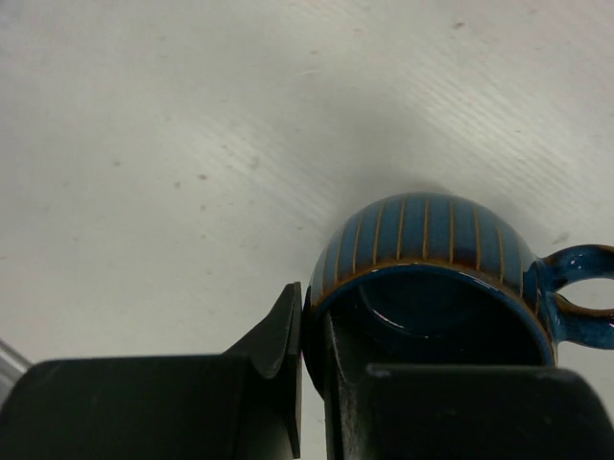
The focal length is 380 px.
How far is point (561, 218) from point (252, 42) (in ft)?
0.516

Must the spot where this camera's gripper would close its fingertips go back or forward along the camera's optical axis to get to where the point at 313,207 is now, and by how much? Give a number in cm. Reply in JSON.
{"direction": "forward", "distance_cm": 3.5}

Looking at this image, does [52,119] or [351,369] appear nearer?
[351,369]

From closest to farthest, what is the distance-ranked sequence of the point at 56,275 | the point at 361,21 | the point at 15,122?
1. the point at 361,21
2. the point at 15,122
3. the point at 56,275

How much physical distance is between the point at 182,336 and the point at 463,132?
186 mm

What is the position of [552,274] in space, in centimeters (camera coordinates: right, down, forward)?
(7.6, 1.2, 12.0)

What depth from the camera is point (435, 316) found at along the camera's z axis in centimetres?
14.8

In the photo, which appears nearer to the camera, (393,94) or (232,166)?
(393,94)

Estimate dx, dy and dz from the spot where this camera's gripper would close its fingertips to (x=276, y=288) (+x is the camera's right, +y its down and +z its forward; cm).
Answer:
(-1.9, 1.0, 5.1)

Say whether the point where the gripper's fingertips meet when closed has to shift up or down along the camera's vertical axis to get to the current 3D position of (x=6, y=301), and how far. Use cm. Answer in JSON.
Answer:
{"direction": "down", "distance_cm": 2.5}

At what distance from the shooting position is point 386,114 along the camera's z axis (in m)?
0.166

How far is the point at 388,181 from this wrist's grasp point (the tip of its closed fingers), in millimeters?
61

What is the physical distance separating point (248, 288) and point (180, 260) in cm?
4.1

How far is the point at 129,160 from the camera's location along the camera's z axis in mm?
197

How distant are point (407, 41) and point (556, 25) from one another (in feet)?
0.185

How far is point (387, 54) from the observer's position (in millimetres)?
159

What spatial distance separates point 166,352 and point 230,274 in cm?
7.1

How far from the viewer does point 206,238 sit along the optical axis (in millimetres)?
200

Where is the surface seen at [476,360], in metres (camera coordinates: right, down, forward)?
(0.059, 0.046, 0.137)

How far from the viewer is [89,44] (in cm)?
18.4

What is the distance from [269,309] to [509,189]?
132 mm

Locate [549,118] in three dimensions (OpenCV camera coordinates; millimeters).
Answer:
(97, -48, 154)

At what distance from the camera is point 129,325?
0.747 ft

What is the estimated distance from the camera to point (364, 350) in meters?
0.082

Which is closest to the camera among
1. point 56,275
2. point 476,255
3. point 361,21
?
point 476,255

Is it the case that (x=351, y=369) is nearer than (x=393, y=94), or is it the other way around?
(x=351, y=369)

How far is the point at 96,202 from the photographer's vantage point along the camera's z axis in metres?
0.208
